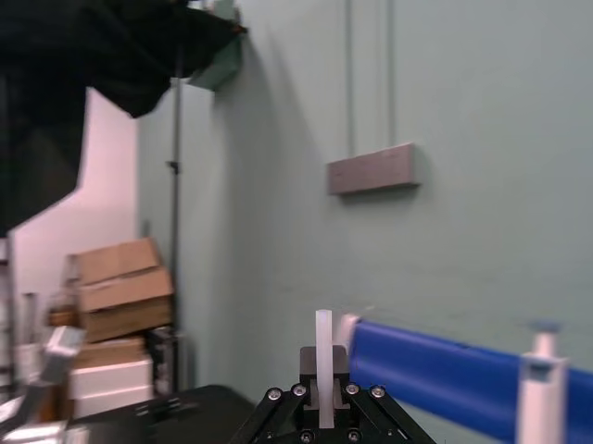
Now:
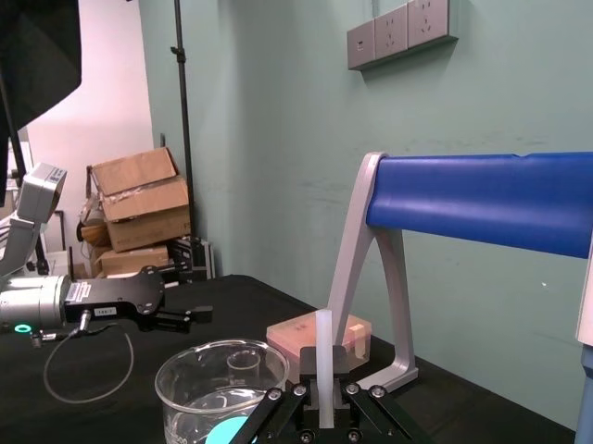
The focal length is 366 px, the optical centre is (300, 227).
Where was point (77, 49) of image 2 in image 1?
[80, 157]
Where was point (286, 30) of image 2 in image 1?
[273, 150]
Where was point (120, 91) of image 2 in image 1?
[109, 177]
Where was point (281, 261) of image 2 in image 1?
[259, 361]
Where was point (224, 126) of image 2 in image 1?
[210, 223]
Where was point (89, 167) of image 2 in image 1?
[71, 256]
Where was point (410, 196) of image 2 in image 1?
[383, 363]
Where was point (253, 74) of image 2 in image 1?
[240, 181]
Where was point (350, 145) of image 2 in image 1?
[329, 259]
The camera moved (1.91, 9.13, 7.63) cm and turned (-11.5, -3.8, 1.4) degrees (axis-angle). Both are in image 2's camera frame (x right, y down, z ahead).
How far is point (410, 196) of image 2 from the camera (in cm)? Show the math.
Same point in image 1: (383, 363)
Lens distortion: small
Without the rotation = (383, 363) rotated by (11.5, 3.8, -1.4) degrees = (406, 284)
Parallax in y = 284 - 196 = 88 px
Pixels from centre = 284 - 227 = 57 px
Depth = (focal length * move down - pixels from centre * move ahead) / parallax = (366 * 9.13 - 57 * 7.63) / 88 = (3341.58 - 434.91) / 88 = 2906.67 / 88 = 33.0 cm
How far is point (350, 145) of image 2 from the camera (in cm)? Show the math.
Same point in image 1: (329, 259)
Lens distortion: small
Without the rotation = (329, 259) rotated by (11.5, 3.8, -1.4) degrees = (354, 184)
Parallax in y = 184 - 145 = 39 px
Pixels from centre = 184 - 227 = -43 px
Depth = (focal length * move down - pixels from centre * move ahead) / parallax = (366 * 9.13 - (-43) * 7.63) / 39 = (3341.58 - (-328.09)) / 39 = 3669.67 / 39 = 94.1 cm
